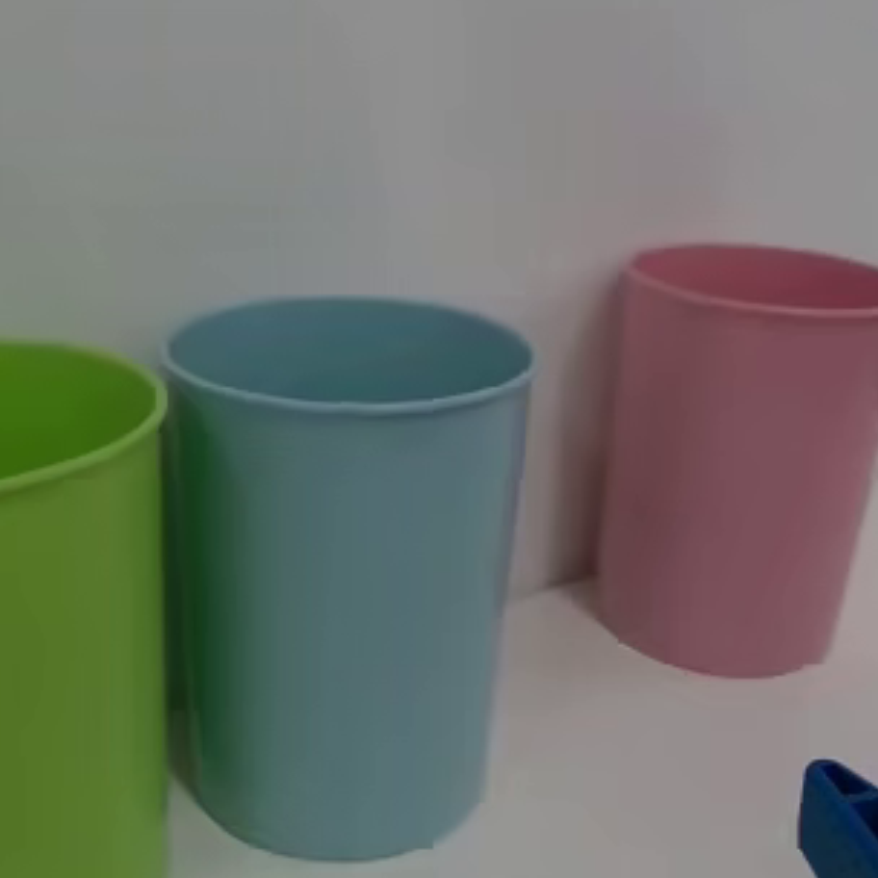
Hey, how wide's the light blue bin @ column 345, row 521 in inches? Approximately 5.6 inches
what length is the light blue bin @ column 345, row 521
(in inches) Approximately 10.6 inches
